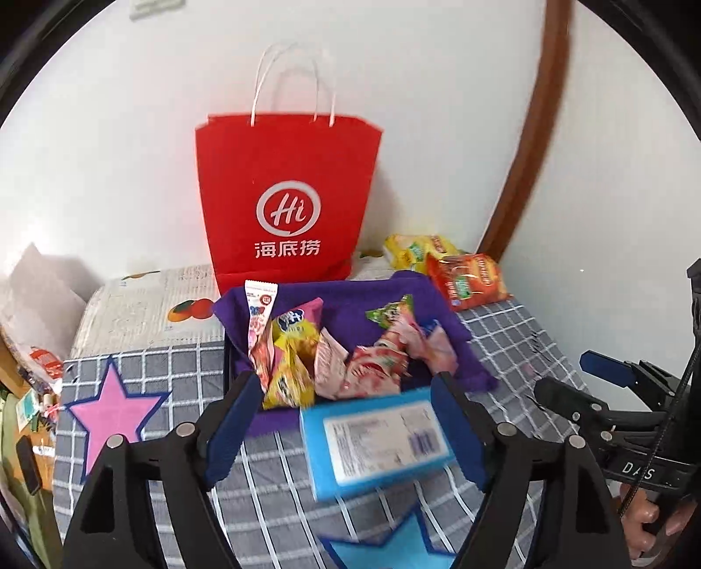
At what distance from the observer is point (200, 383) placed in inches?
11.48

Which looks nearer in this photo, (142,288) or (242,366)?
(242,366)

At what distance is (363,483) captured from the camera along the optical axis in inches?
7.74

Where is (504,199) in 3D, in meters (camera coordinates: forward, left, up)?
(0.590, -0.429, 0.282)

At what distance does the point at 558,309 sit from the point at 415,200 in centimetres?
46.2

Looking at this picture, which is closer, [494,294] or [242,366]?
[242,366]

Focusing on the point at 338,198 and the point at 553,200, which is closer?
the point at 338,198

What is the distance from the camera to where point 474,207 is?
602 millimetres

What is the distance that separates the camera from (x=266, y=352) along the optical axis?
284mm

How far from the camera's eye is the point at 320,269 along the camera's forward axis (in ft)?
1.393

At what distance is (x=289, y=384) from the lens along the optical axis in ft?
0.806

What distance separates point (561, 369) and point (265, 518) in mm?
538

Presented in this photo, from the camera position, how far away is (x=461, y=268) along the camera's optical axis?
1.511 feet

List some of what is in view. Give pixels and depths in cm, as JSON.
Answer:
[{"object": "orange chip bag", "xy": [469, 280], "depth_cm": 45.9}, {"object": "red paper bag", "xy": [285, 197], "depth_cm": 31.3}, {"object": "light blue box", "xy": [376, 442], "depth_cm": 22.4}, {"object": "purple felt tray", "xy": [350, 293], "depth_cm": 42.4}, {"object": "yellow chip bag", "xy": [416, 249], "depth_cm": 49.9}]

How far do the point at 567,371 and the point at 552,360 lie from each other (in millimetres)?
43

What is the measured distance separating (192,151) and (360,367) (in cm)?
40.0

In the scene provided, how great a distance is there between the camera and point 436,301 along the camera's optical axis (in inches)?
16.64

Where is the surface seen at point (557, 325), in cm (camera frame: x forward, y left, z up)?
(53.6, -55.1, -5.7)
